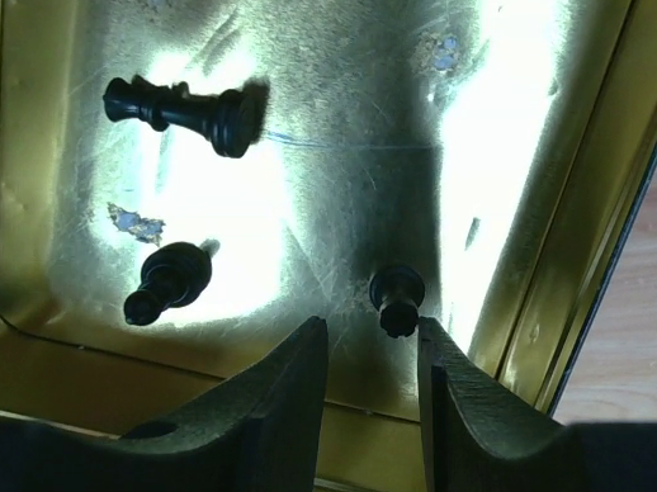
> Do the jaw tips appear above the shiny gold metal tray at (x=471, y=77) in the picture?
no
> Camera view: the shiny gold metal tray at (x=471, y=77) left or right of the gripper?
right
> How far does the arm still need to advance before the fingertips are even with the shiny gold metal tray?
6.0 cm
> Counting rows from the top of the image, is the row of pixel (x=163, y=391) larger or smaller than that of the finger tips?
larger
